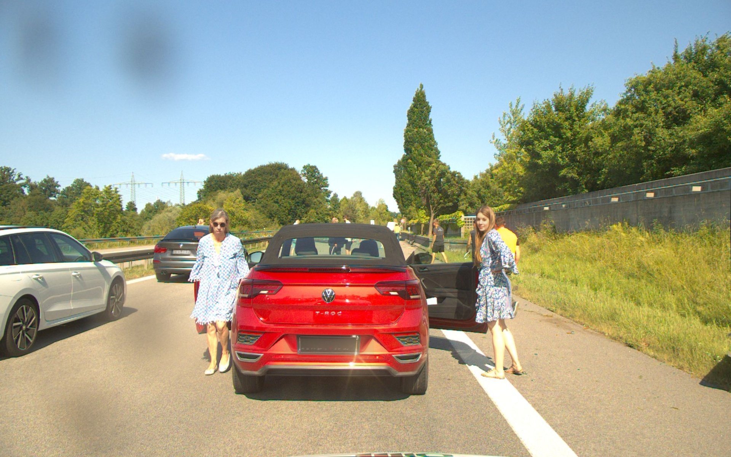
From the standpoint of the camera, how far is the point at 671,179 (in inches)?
679

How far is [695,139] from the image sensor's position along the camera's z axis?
17.4 meters

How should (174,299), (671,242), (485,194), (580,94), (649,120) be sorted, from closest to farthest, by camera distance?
(174,299), (671,242), (649,120), (580,94), (485,194)

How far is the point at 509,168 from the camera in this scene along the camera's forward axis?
38.2m

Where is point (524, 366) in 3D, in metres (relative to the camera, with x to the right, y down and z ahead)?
(1.61, 1.42, 6.49)

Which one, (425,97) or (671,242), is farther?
(425,97)

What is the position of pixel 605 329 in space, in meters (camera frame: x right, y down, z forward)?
(3.54, 1.50, 9.29)

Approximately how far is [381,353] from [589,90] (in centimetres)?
2579

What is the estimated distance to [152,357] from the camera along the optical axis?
7185 mm

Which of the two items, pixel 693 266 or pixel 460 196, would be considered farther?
pixel 460 196

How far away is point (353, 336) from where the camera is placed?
505cm

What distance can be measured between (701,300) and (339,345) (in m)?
8.76

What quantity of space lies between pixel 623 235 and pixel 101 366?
15.4 meters

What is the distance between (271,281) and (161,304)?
7.50m

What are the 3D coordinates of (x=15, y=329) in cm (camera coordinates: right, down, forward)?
(-404, 113, 697)

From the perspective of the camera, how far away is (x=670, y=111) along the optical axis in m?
20.5

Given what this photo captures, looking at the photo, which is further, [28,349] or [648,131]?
[648,131]

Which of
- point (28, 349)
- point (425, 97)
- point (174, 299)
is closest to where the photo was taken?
point (28, 349)

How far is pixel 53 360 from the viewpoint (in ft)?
23.1

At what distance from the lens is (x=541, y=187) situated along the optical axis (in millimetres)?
31245

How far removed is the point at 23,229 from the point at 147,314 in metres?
3.28

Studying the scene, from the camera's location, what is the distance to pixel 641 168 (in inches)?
817

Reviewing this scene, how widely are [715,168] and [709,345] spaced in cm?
1131
